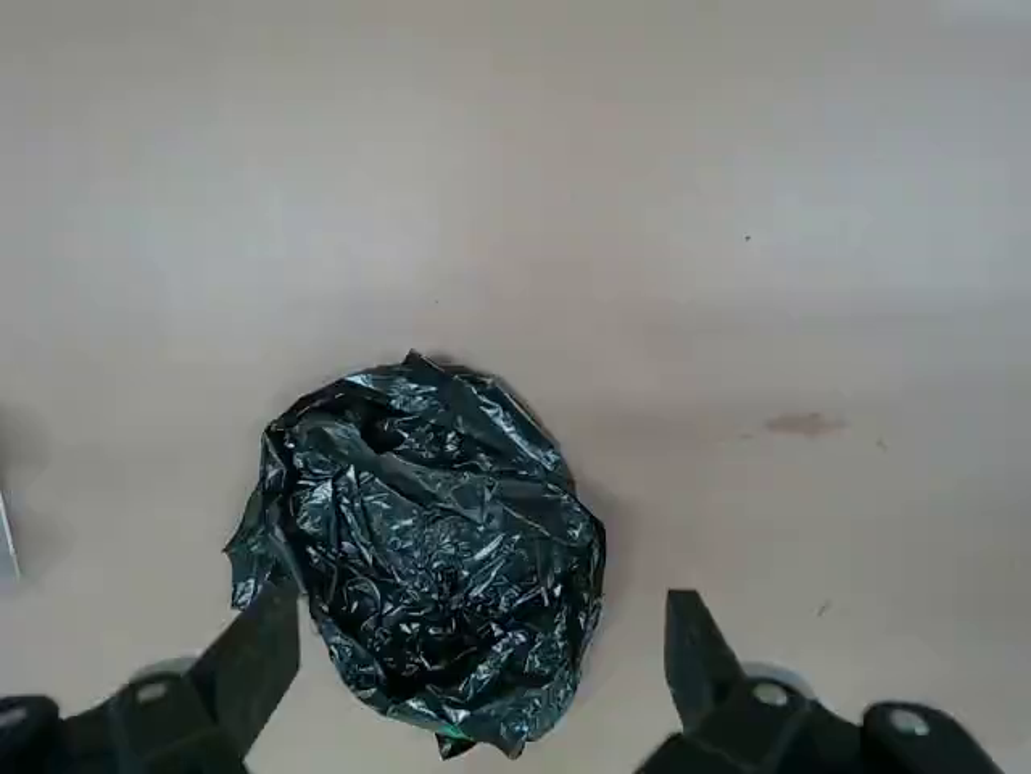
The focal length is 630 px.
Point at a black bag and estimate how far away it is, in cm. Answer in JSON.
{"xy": [427, 540], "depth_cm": 63.2}
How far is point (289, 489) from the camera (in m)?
0.600
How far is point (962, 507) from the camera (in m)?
0.643
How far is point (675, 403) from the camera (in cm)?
61.7
